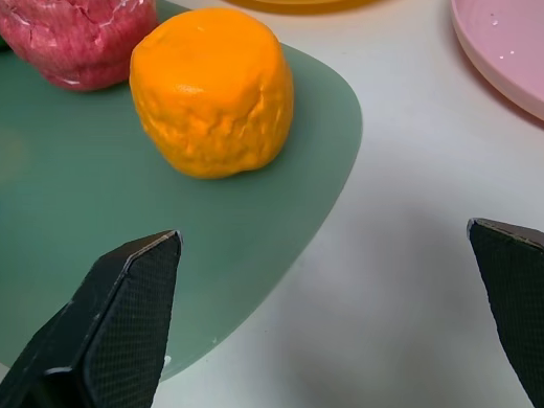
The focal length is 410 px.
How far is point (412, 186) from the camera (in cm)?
18.9
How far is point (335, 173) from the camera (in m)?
0.191
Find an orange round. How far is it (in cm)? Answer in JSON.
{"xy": [213, 91], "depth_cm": 14.8}
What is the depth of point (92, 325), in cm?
6.0
